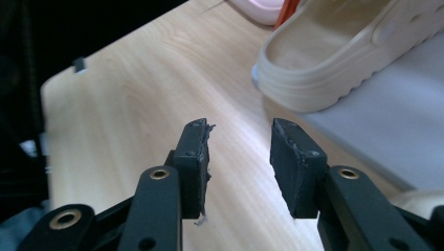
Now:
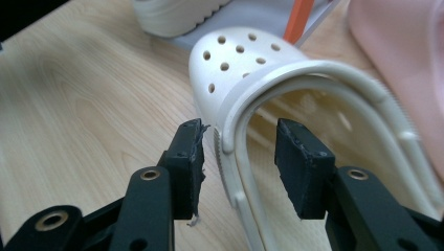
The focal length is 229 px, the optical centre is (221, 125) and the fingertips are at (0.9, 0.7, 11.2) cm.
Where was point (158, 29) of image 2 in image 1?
[288, 102]
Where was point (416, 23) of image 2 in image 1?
out of view
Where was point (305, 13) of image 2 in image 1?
out of view
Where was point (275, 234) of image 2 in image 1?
out of view
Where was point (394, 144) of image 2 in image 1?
out of view
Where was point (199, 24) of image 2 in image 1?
[343, 97]
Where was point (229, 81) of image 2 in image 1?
out of view
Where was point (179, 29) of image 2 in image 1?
[317, 106]
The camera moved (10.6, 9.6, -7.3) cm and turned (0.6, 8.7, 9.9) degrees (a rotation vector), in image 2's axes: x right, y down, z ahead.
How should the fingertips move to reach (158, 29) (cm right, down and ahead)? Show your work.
In image 1: (288, 102)
Lens distortion: small
With the camera's turn undone = (288, 102) rotated by (-0.6, -8.7, -9.9) degrees = (247, 97)
Shift in x = 247 - 158 = 89 px
Pixels from centre = 247 - 221 = 26 px
Depth = (focal length × move right - pixels from centre × move ahead) / shift = (229 × 10.6 - 26 × (-7.3)) / 89 = (2427.4 - (-189.8)) / 89 = 2617.2 / 89 = 29.4 cm
Right of the camera = (x - centre x) × depth / focal length = (158 - 221) × 29.4 / 229 = -8.1 cm
Down from the camera = (y - centre y) × depth / focal length = (29 - 125) × 29.4 / 229 = -12.3 cm
Offset = (right, down, depth) - fingertips = (-8.1, -12.3, 29.4) - (0.9, 0.7, 11.2) = (-9.0, -13.0, 18.2) cm
Would the fingertips close on that exact spot? no
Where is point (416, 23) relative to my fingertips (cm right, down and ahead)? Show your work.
In image 1: out of view, so can't triangulate
Estimated depth ≈ 17.0 cm
Right of the camera ≈ 14.6 cm
Down from the camera ≈ -7.7 cm
Offset = (right, down, depth) - fingertips = (14.6, -7.7, 17.0) - (0.9, 0.7, 11.2) = (13.7, -8.4, 5.8) cm
Would the fingertips close on that exact spot? no
